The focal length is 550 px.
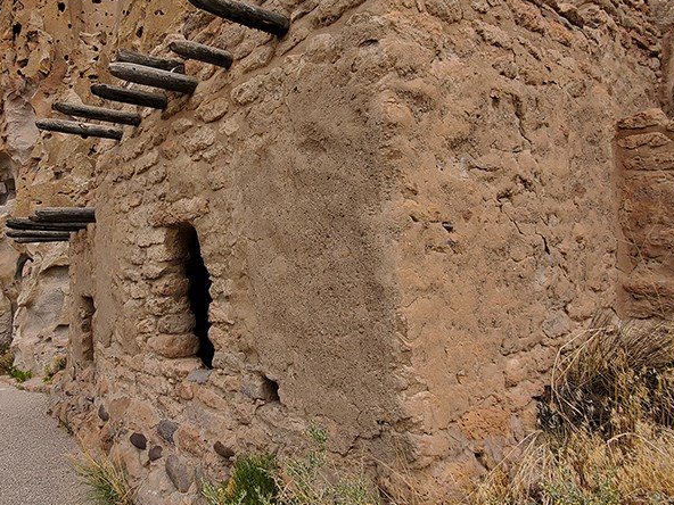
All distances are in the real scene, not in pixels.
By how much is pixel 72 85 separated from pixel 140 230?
11.4 metres

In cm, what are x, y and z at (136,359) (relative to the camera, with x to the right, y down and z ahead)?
(-157, 83, 416)

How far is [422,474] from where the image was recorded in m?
2.35

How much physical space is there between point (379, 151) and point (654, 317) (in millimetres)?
2930

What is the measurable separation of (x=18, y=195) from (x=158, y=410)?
37.1ft

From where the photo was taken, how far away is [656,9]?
5.44 meters

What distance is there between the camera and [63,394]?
608cm

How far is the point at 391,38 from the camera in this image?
245 centimetres

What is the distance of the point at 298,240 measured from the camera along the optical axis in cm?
273

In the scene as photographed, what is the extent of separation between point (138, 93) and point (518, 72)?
2.51 metres

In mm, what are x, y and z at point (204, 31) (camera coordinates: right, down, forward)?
(-932, -1547, 3715)

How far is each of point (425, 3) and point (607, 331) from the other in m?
2.20

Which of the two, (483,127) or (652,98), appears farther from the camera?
(652,98)

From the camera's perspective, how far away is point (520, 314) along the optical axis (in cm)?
304

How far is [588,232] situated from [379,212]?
2044 mm

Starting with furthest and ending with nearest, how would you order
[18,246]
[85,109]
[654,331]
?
[18,246] → [85,109] → [654,331]

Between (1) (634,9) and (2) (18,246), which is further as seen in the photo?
(2) (18,246)

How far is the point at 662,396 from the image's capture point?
289cm

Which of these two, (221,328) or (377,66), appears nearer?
(377,66)

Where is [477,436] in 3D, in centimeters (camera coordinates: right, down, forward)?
(62, 83, 265)

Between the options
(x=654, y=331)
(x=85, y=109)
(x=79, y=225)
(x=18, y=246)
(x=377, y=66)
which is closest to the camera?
(x=377, y=66)

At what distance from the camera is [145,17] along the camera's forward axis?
1014 centimetres

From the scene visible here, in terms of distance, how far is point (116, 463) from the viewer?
4.13 m
